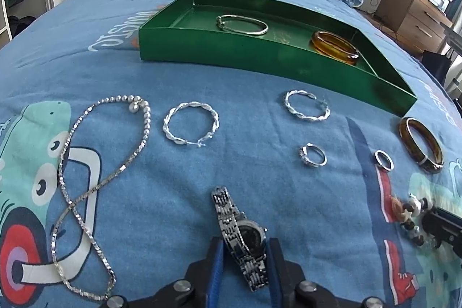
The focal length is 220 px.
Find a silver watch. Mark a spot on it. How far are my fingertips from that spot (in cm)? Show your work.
Where the fingertips would meet: at (245, 243), depth ≈ 13.1 cm
Silver watch: at (243, 236), depth ≈ 11.8 cm
Forward = object depth − fingertip depth = 11.8 − 13.1 = -1.3 cm
Right of the fingertips ≈ -0.1 cm
Down from the fingertips ≈ -0.7 cm
Straight-line distance = √(forward² + right² + down²) = √((-1.3)² + (-0.1)² + (-0.7)²) = 1.5 cm
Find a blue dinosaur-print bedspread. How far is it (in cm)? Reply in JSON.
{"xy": [153, 221], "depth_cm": 11.6}
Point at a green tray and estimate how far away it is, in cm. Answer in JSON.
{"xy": [183, 31], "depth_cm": 15.0}
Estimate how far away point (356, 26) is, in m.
0.47
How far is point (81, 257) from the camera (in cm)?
9.8
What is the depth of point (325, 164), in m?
0.15
